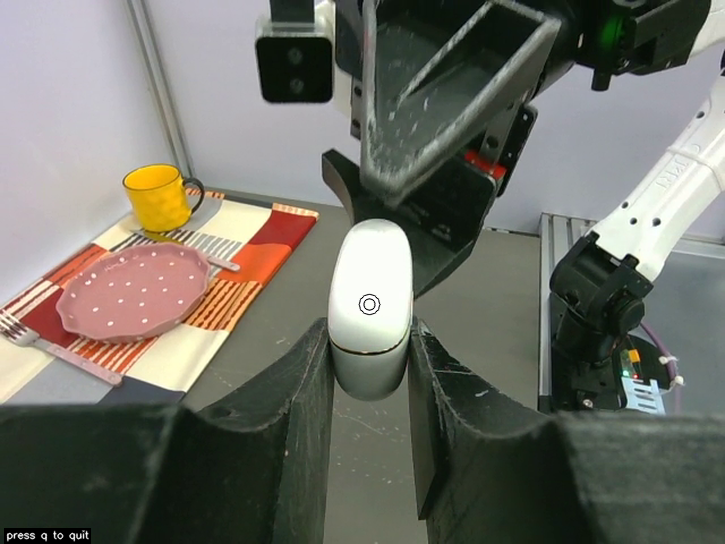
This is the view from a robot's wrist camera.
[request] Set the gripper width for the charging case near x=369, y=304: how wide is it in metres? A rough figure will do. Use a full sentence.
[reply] The real-world width of the charging case near x=369, y=304 is close to 0.02 m.
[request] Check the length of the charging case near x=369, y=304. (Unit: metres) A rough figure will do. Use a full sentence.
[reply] Tip to tip, the charging case near x=369, y=304 measures about 0.05 m.
